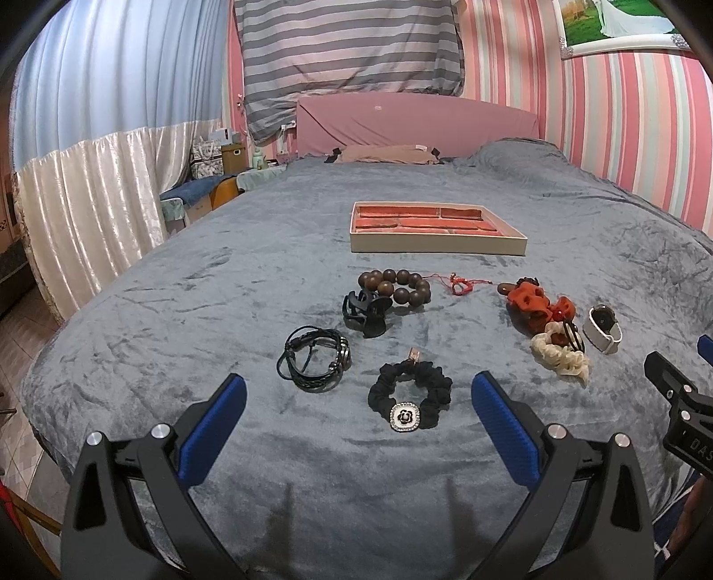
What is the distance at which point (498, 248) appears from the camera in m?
0.442

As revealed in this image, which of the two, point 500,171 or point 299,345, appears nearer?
point 299,345

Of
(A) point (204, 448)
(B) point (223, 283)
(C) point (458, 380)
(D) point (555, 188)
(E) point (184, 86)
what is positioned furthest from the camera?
(E) point (184, 86)

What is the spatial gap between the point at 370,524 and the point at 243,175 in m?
2.199

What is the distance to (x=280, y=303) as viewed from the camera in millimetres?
342

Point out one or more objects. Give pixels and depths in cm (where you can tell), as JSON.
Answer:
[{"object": "red string bracelet", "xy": [459, 284]}, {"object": "brown bead bracelet", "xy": [397, 286]}, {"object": "black cord bracelet", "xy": [314, 357]}, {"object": "black scrunchie", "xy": [412, 395], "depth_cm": 21.9}]

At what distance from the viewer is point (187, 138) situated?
1565 millimetres

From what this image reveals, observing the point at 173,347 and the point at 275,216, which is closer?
the point at 173,347

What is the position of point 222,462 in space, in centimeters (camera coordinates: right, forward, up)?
(-10.3, 16.1, -13.0)

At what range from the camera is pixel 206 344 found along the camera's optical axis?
27.3 cm

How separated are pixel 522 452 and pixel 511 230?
0.530 metres

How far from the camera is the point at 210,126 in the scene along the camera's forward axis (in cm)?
185.3

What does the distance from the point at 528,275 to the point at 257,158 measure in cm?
230.6

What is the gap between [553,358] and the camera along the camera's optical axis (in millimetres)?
217

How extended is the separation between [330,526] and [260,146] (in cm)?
250.8

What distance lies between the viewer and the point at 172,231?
1.508 meters

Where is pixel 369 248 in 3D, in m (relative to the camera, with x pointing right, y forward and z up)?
(0.019, 0.454, 0.074)

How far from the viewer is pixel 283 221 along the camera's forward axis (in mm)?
629
